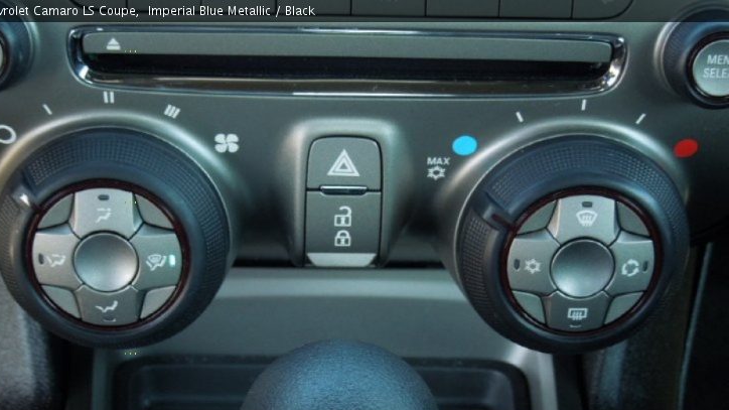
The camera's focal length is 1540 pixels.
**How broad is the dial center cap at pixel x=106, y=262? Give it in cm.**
1.8 centimetres

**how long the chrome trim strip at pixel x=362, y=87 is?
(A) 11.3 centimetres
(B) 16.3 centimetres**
B

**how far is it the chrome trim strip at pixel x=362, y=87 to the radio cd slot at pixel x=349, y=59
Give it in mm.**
9 millimetres

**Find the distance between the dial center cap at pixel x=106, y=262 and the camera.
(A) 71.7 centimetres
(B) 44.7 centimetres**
B

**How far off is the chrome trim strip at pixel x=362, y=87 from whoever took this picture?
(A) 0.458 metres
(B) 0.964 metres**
A

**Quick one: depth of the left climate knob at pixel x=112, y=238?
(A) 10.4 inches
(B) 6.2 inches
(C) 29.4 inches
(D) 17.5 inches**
D

